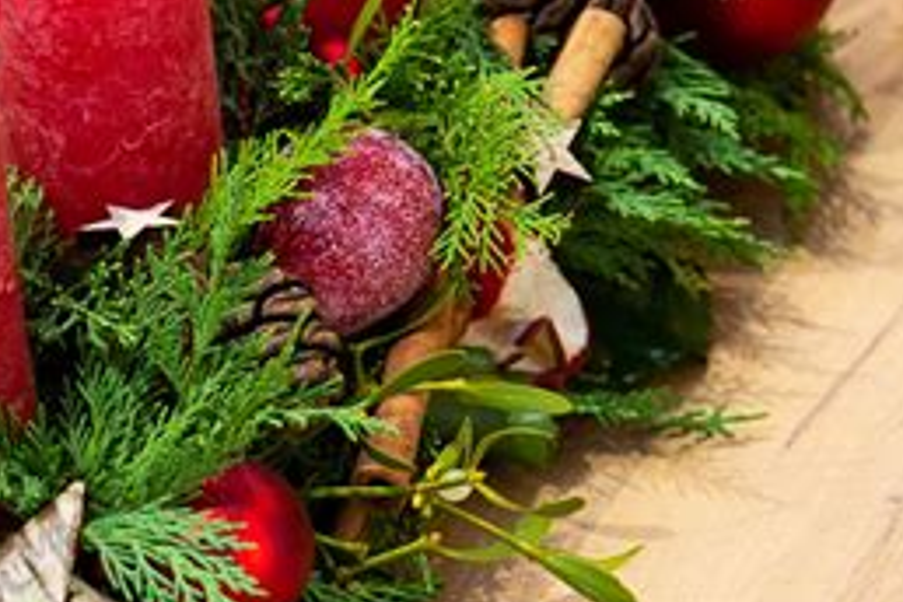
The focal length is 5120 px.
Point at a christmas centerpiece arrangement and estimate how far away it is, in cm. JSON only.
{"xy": [187, 302], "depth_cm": 133.8}
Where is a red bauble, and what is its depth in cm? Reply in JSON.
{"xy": [750, 5], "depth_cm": 153.3}
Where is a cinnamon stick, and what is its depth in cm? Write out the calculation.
Pixel: (449, 316)
Endpoints: (344, 540), (603, 8)
Span in the image = sqrt((603 - 344)^2 + (540 - 8)^2) = 592 px
Actual span ≈ 16.9 cm
Depth = focal length * actual span / span in the image = 5120 * 16.9 / 592 = 146.2 cm
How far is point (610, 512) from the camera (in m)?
1.43
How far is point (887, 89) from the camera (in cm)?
163.6
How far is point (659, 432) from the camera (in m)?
1.47
